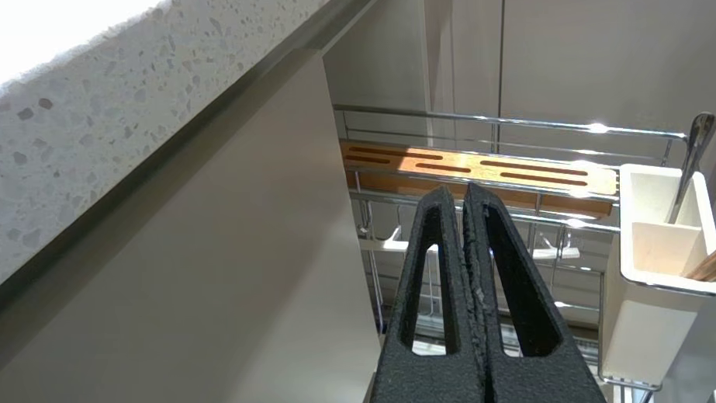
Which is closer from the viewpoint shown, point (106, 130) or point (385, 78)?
point (106, 130)

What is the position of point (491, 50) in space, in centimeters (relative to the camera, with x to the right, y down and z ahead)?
(18.6, -21.0, 69.1)

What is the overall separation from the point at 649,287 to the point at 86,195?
0.442m

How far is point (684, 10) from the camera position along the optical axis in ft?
1.846

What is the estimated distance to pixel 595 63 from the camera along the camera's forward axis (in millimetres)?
640

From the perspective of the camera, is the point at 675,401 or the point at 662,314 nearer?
the point at 662,314

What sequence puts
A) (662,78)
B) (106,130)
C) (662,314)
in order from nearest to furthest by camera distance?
(106,130) < (662,314) < (662,78)

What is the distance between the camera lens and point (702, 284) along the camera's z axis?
15.61 inches

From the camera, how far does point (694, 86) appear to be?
0.605 m

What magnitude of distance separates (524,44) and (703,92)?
23.8 centimetres

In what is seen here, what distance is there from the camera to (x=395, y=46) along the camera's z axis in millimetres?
668

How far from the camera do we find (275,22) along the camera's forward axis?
0.252 metres

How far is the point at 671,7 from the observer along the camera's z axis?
0.566 meters

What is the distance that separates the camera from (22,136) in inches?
5.24

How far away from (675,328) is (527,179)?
215 millimetres

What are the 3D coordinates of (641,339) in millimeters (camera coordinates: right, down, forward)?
(284, 138, 468)

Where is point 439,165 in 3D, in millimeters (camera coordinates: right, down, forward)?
(98, -42, 601)

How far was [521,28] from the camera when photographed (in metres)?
0.654

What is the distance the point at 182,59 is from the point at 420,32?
502mm

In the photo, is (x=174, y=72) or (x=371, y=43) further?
(x=371, y=43)

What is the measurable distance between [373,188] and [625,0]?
0.383 metres

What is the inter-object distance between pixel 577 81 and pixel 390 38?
0.260 metres

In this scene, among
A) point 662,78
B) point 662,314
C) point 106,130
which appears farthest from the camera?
point 662,78
